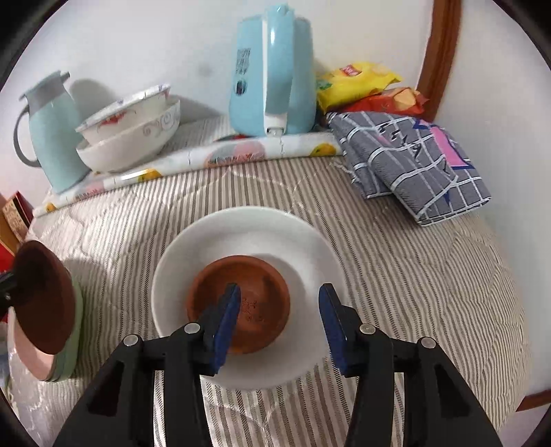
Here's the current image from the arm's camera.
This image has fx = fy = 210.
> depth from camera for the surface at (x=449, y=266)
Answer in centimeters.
19.6 centimeters
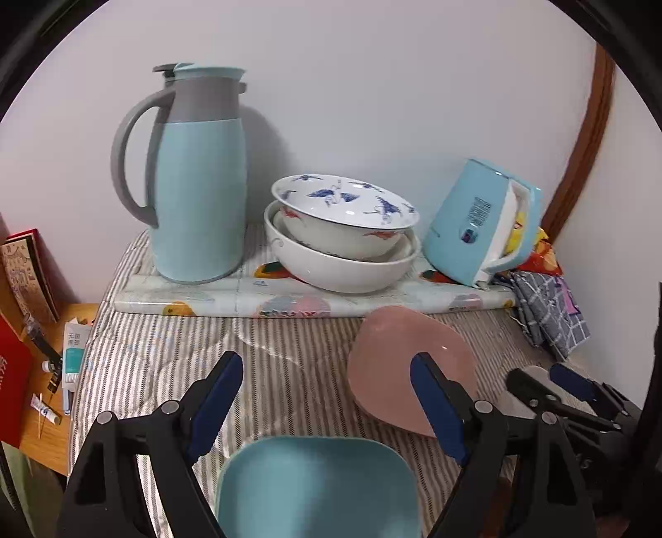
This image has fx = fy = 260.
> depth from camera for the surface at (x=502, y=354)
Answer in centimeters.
30.7 centimeters
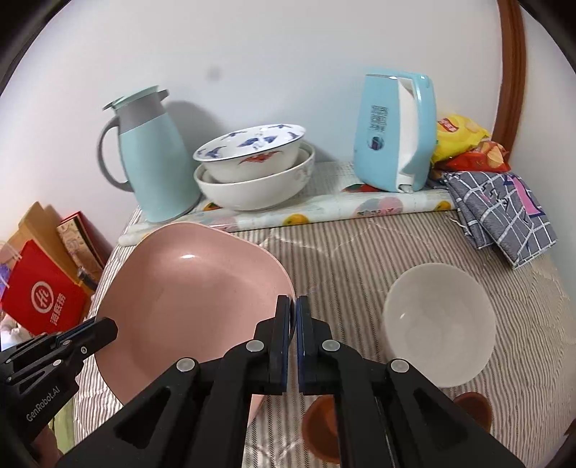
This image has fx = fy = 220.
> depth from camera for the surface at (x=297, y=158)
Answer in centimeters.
33.6 centimeters
